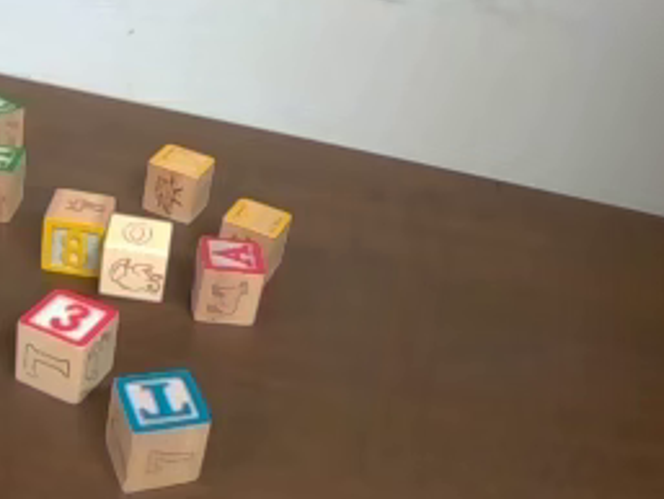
| pixel <24, 389> camera distance (inches) | 13.3 |
| distant one of pixel <430, 334>, pixel <603, 479> | pixel <430, 334> |
| closer one (pixel <574, 226>, pixel <179, 381>) | pixel <179, 381> |
| pixel <290, 68> depth value (inches) | 23.5 |
| lens-to-pixel <505, 438> distance (inches) | 15.3 |
